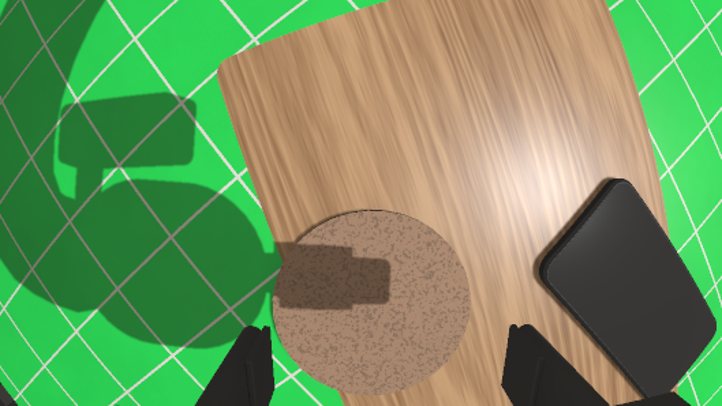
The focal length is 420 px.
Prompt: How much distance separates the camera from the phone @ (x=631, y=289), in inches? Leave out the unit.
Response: 7.2

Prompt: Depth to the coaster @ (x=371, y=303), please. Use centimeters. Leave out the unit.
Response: 18.6

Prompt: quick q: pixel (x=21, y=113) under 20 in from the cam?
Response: Yes

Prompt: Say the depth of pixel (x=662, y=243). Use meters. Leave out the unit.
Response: 0.181

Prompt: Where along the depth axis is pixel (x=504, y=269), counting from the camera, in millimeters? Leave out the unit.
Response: 189

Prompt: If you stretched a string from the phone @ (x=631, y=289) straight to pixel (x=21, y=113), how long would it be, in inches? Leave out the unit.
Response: 13.7

